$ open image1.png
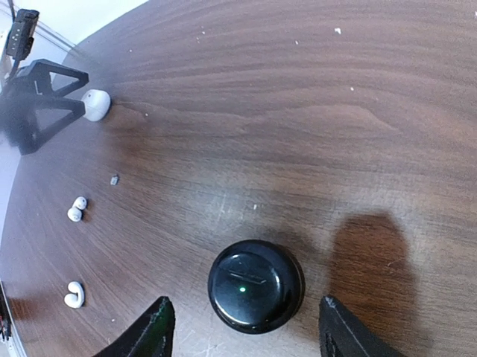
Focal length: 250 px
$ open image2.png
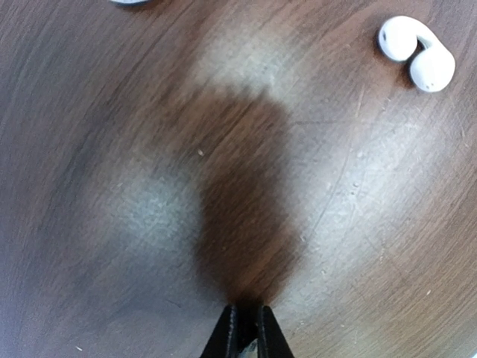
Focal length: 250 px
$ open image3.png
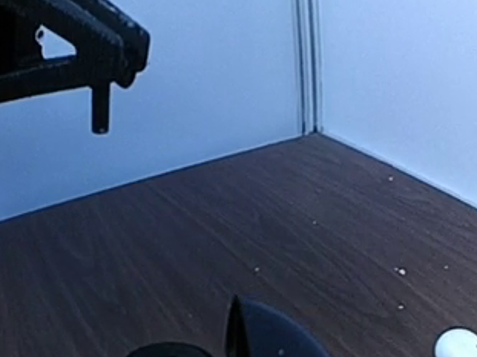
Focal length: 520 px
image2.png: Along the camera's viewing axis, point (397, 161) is 7.8 cm out.
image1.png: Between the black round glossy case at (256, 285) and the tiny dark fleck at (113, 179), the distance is 17.7 cm.
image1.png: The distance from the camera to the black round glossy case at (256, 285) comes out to 10.9 cm.
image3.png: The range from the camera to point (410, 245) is 52.4 cm.
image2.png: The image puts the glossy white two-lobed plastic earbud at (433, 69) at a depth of 5.8 cm.
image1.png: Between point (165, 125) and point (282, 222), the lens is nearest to point (282, 222).
